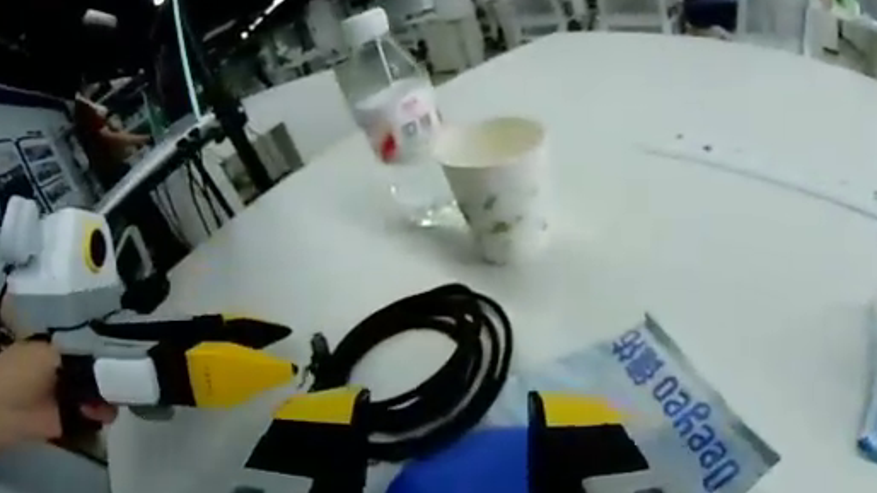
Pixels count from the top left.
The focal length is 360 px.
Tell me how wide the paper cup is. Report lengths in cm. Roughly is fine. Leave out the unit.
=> 5
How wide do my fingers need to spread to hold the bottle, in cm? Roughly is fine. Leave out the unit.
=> 6
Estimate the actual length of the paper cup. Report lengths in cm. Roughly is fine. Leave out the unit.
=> 10
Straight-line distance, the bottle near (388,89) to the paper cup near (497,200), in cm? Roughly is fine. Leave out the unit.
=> 11
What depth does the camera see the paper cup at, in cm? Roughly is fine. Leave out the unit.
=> 20
